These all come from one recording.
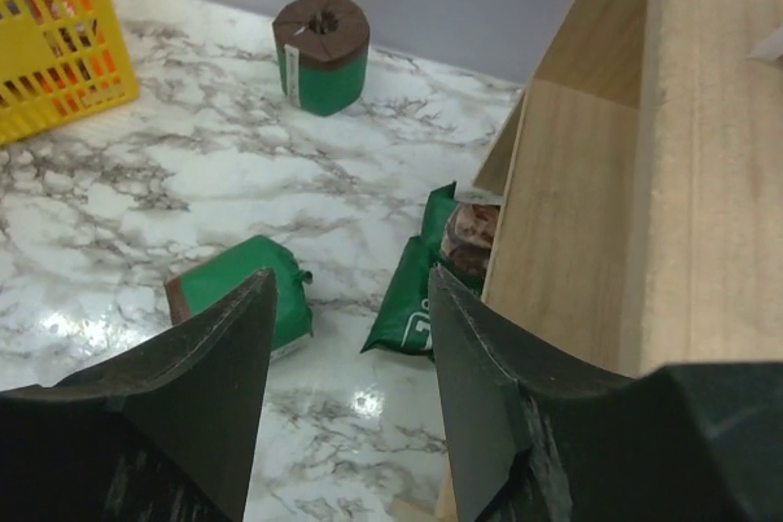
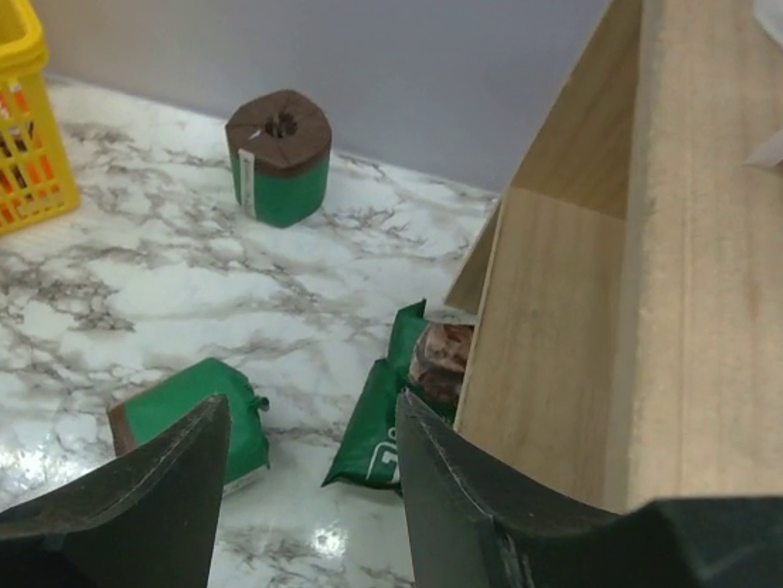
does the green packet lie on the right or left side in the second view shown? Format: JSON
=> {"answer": "left"}
